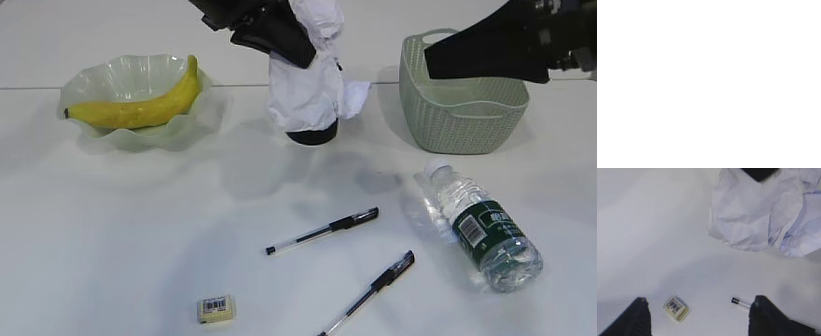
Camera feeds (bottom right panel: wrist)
The point at column 605, row 240 is further than the eraser at pixel column 676, row 308 by how much? Roughly is fine. Spell it out.
=> Fifteen centimetres.
Distance between the eraser at pixel column 676, row 308 and the point at column 618, row 260 please
Roughly is fine. Spell it out.
=> Eighteen centimetres.
depth from camera for the point at column 618, row 260
Roughly is fine. Spell it out.
=> Fifty-four centimetres.
Looking at this photo, is the point at column 758, row 311 or the point at column 666, row 224 farther from where the picture was taken?
=> The point at column 666, row 224.
